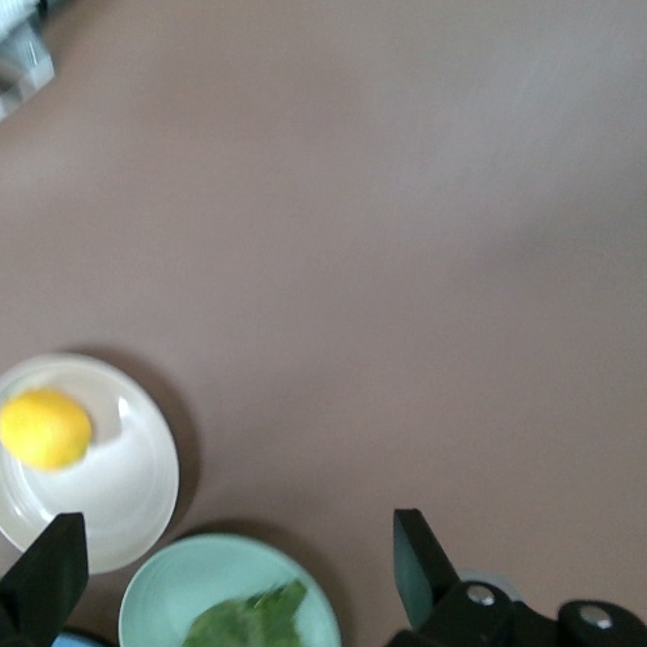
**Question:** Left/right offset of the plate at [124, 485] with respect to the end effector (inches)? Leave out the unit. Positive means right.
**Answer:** -4.8

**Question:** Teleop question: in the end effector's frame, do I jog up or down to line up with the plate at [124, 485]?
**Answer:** down

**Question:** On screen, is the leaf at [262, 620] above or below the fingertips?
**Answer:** below

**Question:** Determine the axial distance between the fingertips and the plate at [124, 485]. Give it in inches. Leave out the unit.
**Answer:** 11.4

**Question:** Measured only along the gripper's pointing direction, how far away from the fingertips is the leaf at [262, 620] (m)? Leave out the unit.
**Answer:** 0.267

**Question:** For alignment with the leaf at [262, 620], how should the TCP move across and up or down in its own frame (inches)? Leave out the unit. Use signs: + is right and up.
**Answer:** (0.1, -9.1)

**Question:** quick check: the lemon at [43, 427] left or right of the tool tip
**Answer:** left

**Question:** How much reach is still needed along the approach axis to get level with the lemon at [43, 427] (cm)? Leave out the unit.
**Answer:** 26.3

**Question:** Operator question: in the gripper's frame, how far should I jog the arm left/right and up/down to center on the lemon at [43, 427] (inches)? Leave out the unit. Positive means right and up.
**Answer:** (-7.0, -2.2)

